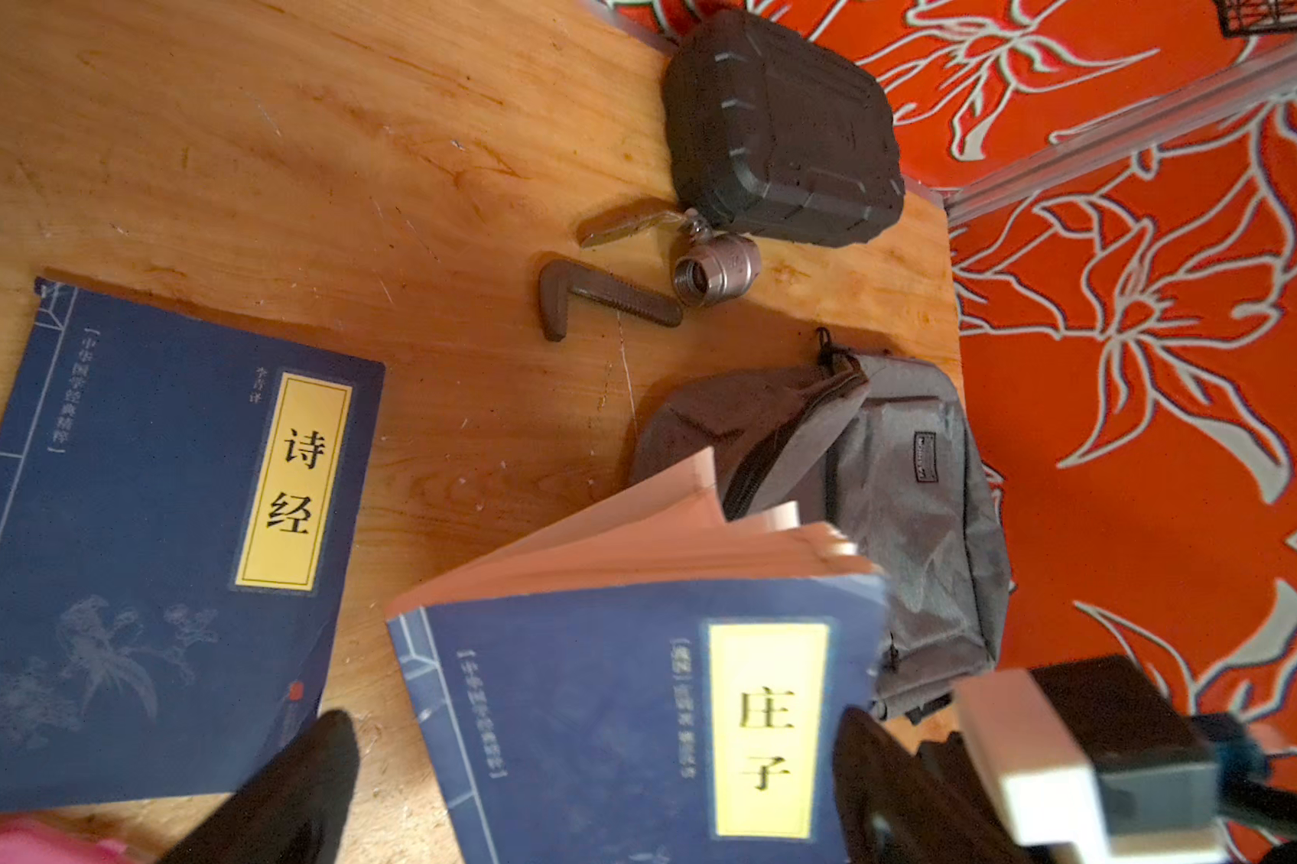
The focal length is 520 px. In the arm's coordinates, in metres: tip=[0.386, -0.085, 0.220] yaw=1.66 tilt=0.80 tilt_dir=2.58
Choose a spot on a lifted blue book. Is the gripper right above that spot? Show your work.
Lifted blue book: at (560, 754)
Going straight down, the gripper lands at: (466, 663)
Gap right in the image ≈ 0.032 m
Gap up in the image ≈ -0.031 m
Image right, in the arm's axes = (cos(yaw), sin(yaw)) = (cos(1.66), sin(1.66)) = (-0.089, 0.996)
Image up, in the arm's axes = (-sin(yaw), cos(yaw)) = (-0.996, -0.089)
Move = gap right * image right + gap up * image up = 0.032 * (-0.089, 0.996) + (-0.031) * (-0.996, -0.089) = (0.028, 0.035) m
Target = tip + move = (0.386, -0.085) + (0.028, 0.035) = (0.414, -0.050) m
Length of the move = sqrt(0.028^2 + 0.035^2) = 0.045 m
Lined up (within 0.02 m)? 0.045 >= 0.02, so no
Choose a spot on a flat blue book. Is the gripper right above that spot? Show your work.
Flat blue book: at (147, 548)
Going straight down, the gripper lands at: (466, 663)
Gap right in the image ≈ -0.090 m
Gap up in the image ≈ 0.028 m
Image right, in the arm's axes = (cos(yaw), sin(yaw)) = (cos(1.66), sin(1.66)) = (-0.089, 0.996)
Image up, in the arm's axes = (-sin(yaw), cos(yaw)) = (-0.996, -0.089)
Move = gap right * image right + gap up * image up = -0.090 * (-0.089, 0.996) + 0.028 * (-0.996, -0.089) = (-0.020, -0.092) m
Target = tip + move = (0.386, -0.085) + (-0.020, -0.092) = (0.366, -0.177) m
Length of the move = sqrt((-0.020)^2 + (-0.092)^2) = 0.094 m
Lined up (within 0.02 m)? 0.094 >= 0.02, so no
